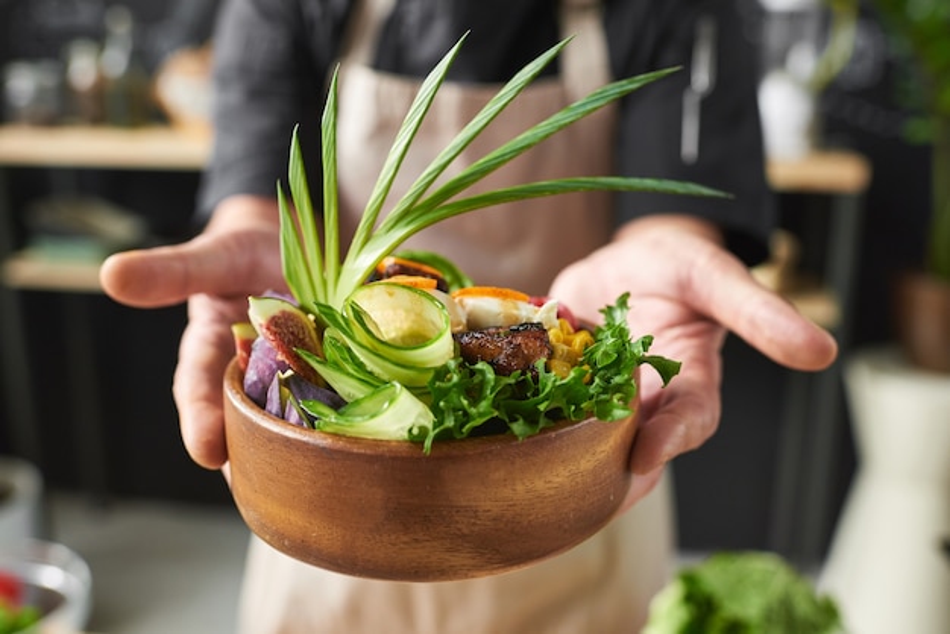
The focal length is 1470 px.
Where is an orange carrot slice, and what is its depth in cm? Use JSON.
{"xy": [492, 293], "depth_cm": 70.8}
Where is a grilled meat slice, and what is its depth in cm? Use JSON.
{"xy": [506, 346], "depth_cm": 65.5}
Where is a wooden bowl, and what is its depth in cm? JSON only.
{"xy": [422, 495], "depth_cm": 62.4}
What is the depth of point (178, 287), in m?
0.80
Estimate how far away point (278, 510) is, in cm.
65.7
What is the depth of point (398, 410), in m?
0.61
